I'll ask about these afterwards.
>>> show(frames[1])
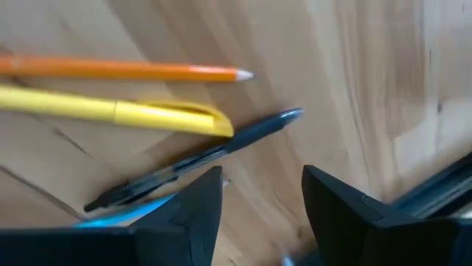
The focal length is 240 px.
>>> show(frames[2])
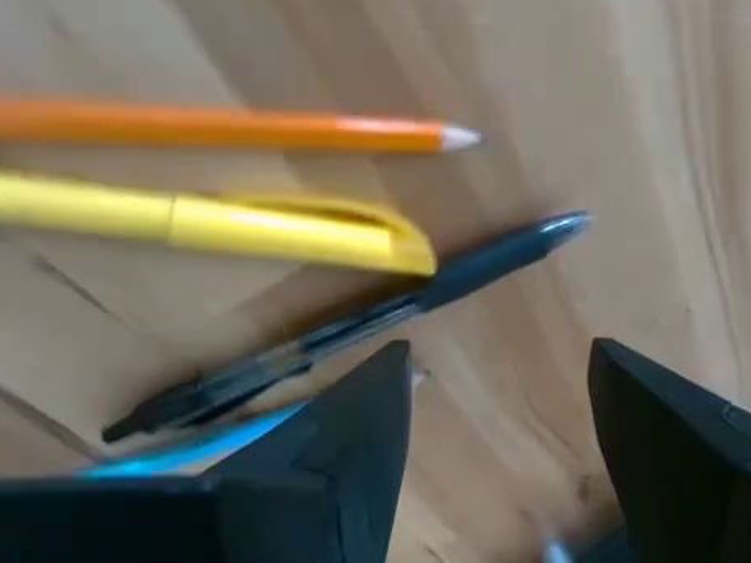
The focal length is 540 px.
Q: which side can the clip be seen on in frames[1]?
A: left
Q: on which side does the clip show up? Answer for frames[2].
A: left
